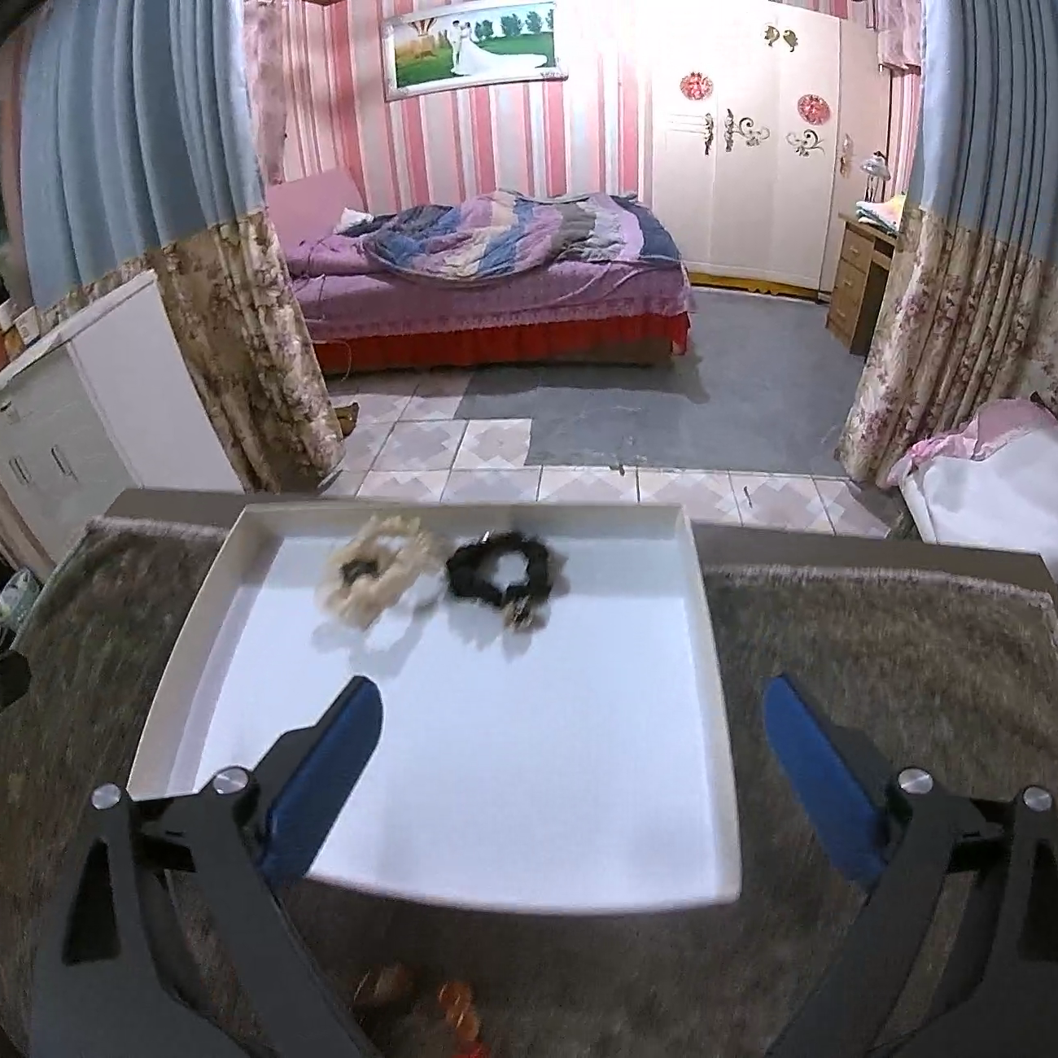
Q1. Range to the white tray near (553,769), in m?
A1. 0.239

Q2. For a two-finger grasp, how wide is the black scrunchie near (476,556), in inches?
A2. 2.6

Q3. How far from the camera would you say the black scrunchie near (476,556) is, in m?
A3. 0.318

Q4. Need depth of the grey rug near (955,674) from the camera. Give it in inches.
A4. 10.1

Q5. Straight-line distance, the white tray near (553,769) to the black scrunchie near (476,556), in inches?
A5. 5.6

